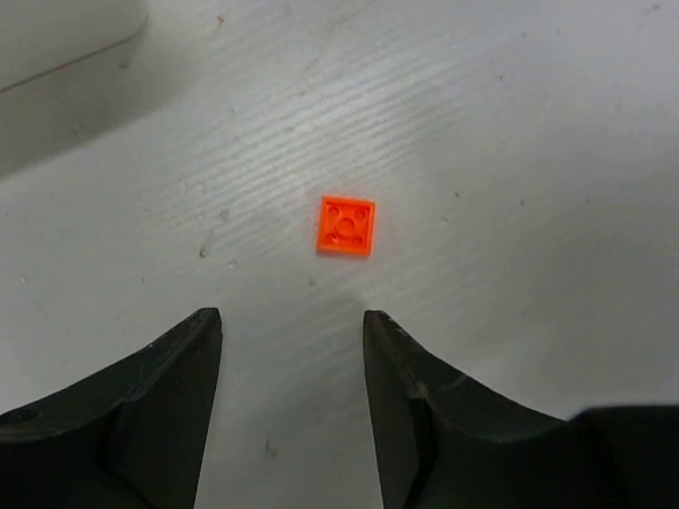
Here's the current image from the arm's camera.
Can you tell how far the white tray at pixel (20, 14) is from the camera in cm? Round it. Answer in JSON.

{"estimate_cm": 12}

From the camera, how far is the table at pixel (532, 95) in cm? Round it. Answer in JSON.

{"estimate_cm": 17}

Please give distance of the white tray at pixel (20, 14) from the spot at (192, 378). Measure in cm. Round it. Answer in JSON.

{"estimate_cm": 10}

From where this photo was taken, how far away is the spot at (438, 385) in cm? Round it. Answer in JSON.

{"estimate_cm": 9}

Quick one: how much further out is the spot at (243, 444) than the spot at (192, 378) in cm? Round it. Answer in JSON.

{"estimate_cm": 3}

